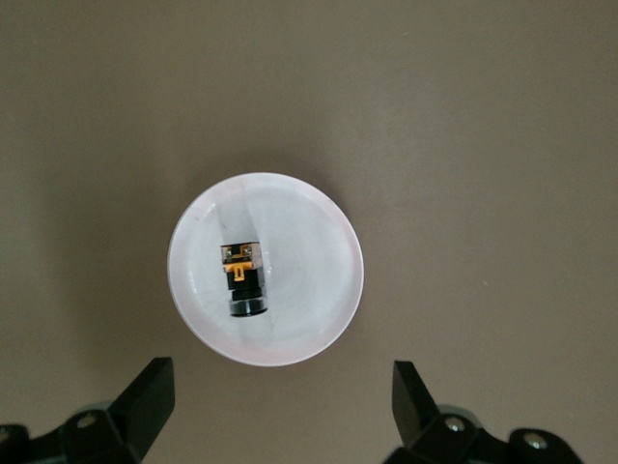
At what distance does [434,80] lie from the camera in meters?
0.34

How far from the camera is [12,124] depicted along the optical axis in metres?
0.37

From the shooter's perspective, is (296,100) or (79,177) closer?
(296,100)

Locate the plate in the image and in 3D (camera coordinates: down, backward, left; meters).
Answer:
(314, 246), at (0.013, -0.359, -0.003)

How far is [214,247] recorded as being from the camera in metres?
0.37

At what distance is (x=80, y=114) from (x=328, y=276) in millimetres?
290

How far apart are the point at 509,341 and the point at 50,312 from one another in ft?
1.54

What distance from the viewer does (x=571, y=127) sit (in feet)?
1.08

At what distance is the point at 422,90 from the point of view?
0.34 m

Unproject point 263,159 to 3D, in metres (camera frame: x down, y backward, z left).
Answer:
(-0.070, -0.356, 0.046)

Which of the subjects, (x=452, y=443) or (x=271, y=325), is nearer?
(x=452, y=443)

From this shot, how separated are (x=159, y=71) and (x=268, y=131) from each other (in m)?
0.12

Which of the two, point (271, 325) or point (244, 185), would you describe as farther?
point (271, 325)

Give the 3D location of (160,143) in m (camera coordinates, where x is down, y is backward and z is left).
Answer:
(-0.087, -0.361, 0.146)

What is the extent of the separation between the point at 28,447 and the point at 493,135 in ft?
1.21

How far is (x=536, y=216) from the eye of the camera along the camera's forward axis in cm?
34.3

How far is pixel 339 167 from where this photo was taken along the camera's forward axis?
0.35 m

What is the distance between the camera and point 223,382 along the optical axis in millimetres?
389
